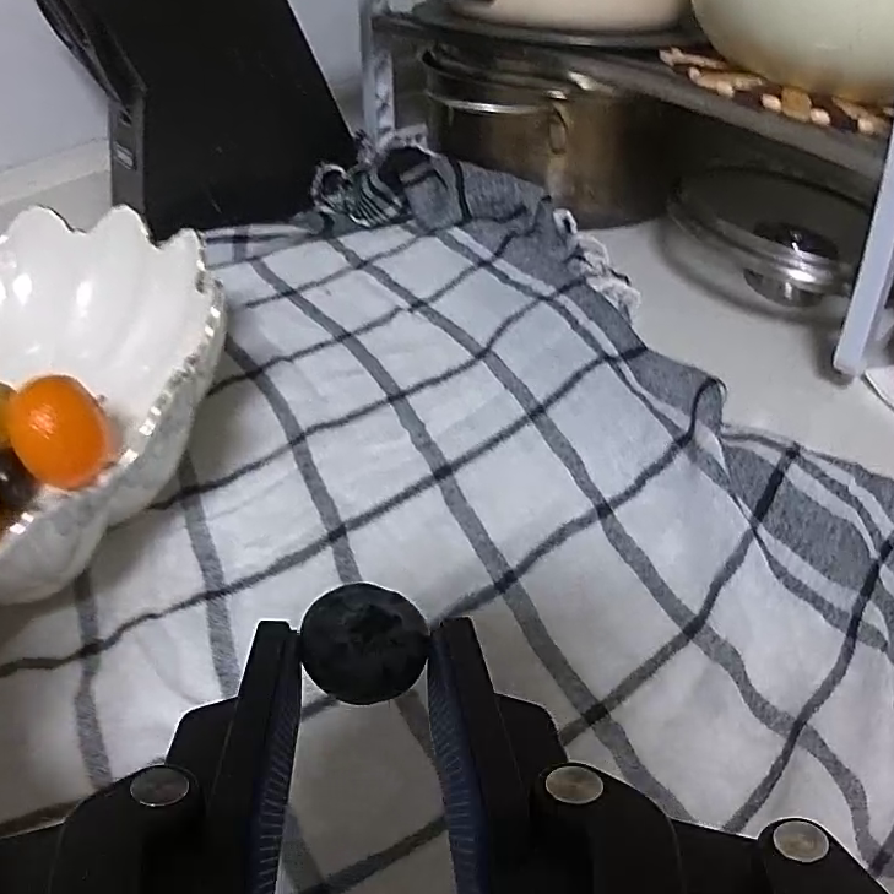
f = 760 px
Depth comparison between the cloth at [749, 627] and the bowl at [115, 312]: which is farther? The bowl.
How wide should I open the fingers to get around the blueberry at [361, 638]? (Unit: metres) 0.020m.
